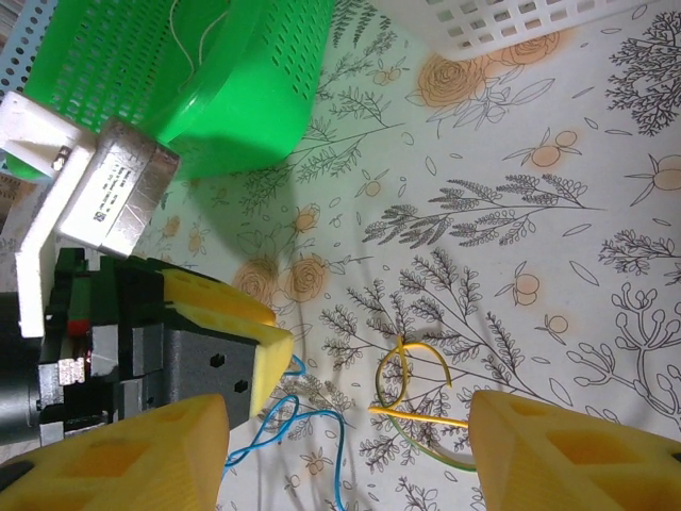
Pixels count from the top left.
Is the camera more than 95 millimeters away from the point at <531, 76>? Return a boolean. True
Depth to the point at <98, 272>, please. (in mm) 179 millimeters, roughly.
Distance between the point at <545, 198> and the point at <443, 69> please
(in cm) Approximately 10.1 centimeters.
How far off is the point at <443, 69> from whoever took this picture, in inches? Maybe 9.2 inches.
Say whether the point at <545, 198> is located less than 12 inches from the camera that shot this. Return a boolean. True
